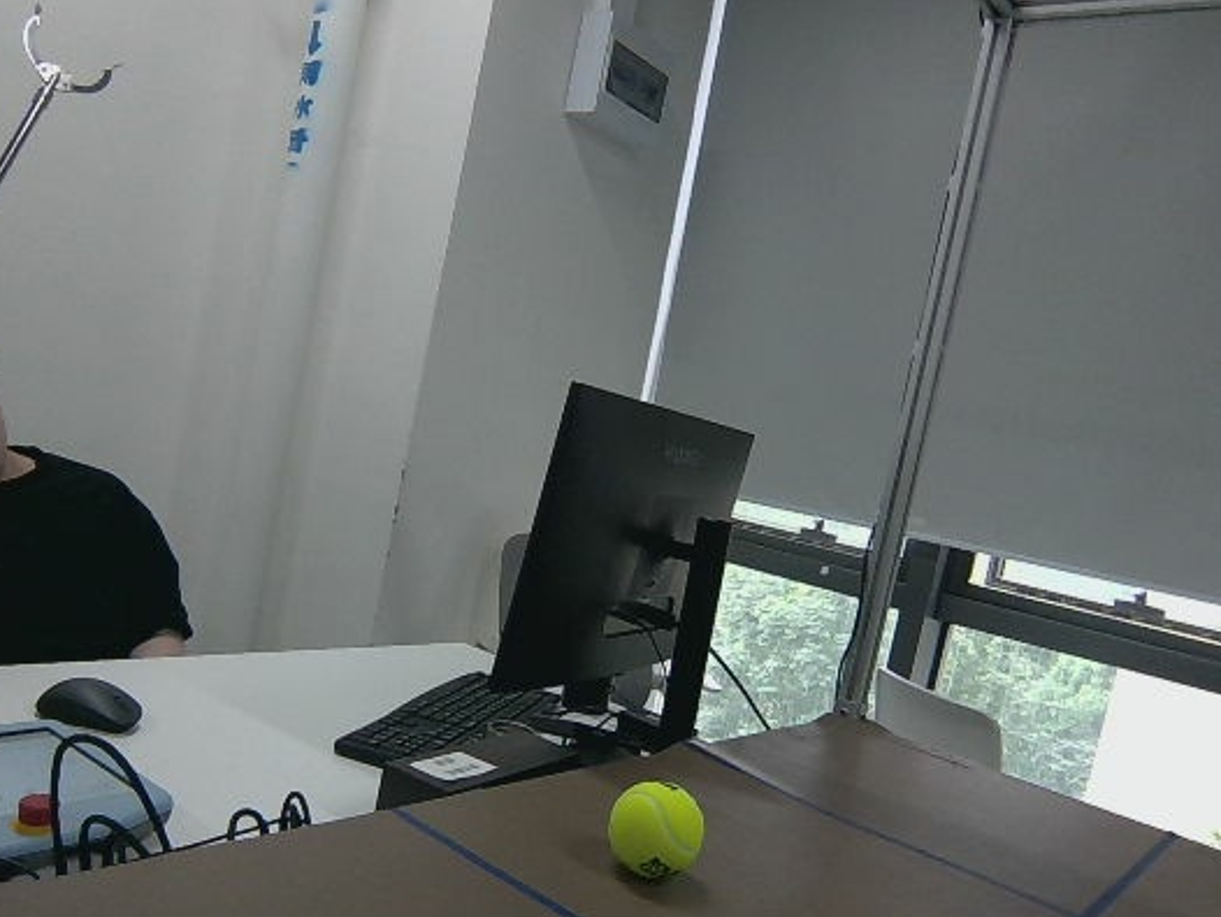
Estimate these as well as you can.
1. Does the monitor miss out on being the more distant of it and the tennis ball from the lens?
no
2. In a NumPy image array indexed as img[row, col] with row 0 at the top, is the row index of the monitor smaller than that of the tennis ball?
yes
3. For an observer way out past the tennis ball and the monitor, facing the camera, which would be the background object, the monitor or the tennis ball?
the tennis ball
4. Scanning the photo from top to bottom, which of the monitor or the tennis ball would you reach last?
the tennis ball
